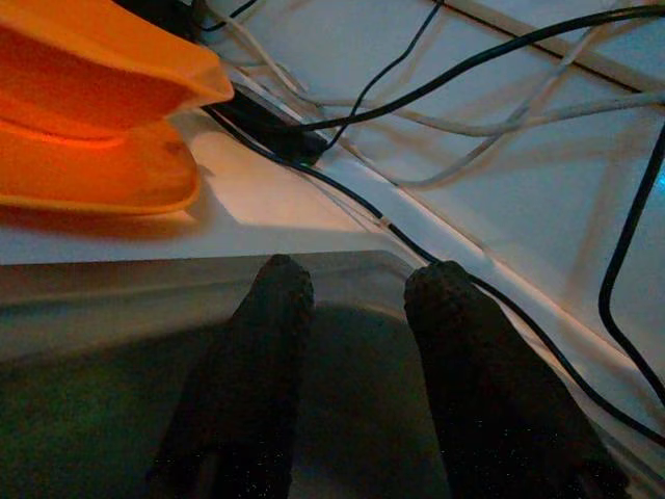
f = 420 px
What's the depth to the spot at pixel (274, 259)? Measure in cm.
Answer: 10.9
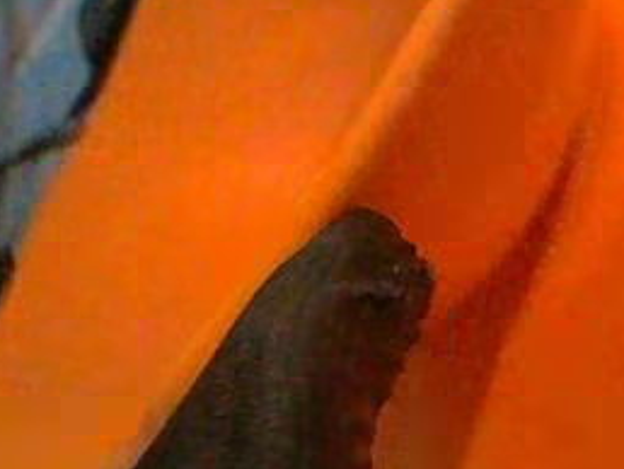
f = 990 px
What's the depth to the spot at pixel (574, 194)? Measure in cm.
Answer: 17.3
